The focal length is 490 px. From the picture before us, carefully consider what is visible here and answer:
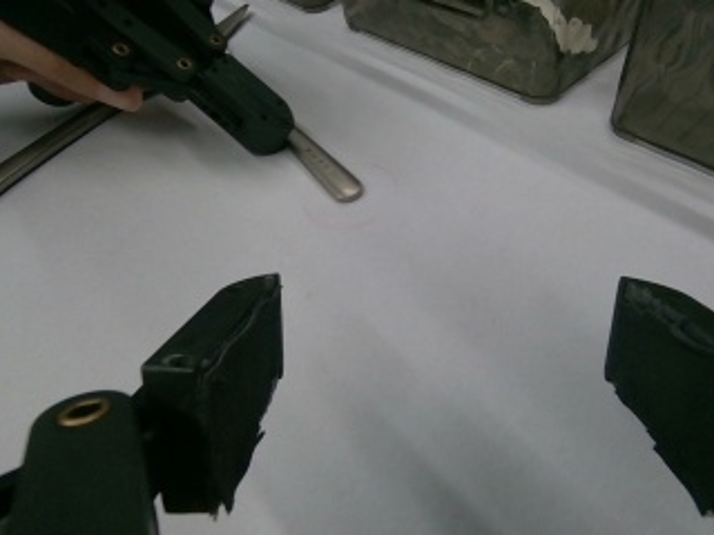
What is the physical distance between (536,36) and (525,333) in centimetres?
13.0

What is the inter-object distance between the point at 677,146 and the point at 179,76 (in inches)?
7.81

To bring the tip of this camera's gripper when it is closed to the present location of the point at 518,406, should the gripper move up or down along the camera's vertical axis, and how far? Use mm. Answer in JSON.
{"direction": "down", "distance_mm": 33}

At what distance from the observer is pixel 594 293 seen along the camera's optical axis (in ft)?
0.494

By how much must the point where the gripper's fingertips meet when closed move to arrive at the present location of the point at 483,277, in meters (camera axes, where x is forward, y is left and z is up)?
(0.052, -0.025, 0.003)

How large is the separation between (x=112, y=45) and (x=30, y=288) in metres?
0.101

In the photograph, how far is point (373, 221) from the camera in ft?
0.622

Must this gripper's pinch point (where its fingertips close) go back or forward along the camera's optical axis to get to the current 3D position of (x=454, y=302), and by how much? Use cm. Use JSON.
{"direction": "forward", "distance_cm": 4.8}

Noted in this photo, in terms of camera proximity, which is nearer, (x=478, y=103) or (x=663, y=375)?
(x=663, y=375)

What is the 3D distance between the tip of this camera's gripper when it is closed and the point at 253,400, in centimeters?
4.8

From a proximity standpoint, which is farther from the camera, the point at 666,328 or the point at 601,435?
the point at 601,435

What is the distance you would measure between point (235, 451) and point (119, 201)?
0.185 meters

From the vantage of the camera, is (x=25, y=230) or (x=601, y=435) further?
(x=25, y=230)

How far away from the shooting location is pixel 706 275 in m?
0.146

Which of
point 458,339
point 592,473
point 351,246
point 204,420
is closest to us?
point 204,420

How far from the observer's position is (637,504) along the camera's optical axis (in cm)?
11.2

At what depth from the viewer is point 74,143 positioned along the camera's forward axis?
266 millimetres

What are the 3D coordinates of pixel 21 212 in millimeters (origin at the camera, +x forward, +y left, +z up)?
(235, 154, 25)

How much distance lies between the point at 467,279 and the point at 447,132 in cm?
8.4

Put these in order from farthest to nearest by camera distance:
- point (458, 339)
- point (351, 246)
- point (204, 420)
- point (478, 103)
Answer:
point (478, 103)
point (351, 246)
point (458, 339)
point (204, 420)

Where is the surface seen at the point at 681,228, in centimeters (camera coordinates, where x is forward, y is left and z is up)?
(16.0, -11.3, 1.4)

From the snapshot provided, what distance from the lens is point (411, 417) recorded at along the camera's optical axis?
13.8cm

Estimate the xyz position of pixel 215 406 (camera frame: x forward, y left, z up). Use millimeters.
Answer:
(68, 19, -19)

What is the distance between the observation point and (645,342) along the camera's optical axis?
0.079m

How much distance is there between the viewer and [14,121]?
0.292 metres

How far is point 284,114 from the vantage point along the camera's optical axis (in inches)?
8.55

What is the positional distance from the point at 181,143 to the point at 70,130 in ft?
0.214
